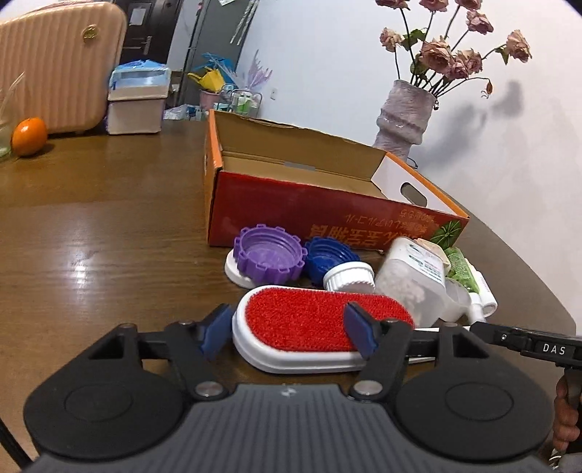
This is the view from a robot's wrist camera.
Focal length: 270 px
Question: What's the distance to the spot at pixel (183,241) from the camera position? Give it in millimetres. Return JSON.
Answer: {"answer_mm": 219}

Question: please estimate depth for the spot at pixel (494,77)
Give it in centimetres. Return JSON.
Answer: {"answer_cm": 50.7}

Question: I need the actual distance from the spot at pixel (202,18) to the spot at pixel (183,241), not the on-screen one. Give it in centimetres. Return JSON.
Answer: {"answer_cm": 296.8}

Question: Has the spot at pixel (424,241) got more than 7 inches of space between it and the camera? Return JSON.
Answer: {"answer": true}

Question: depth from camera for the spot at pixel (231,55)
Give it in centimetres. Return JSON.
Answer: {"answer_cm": 235.9}

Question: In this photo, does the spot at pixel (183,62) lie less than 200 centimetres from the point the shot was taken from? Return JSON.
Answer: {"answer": false}

